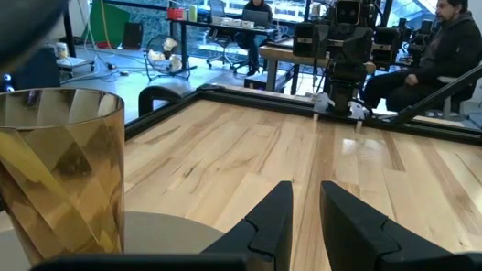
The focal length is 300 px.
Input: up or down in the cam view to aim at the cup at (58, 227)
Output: down
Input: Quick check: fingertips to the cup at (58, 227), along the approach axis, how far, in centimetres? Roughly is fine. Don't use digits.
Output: seven centimetres
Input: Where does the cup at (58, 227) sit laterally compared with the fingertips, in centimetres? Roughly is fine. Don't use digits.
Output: left: sixteen centimetres
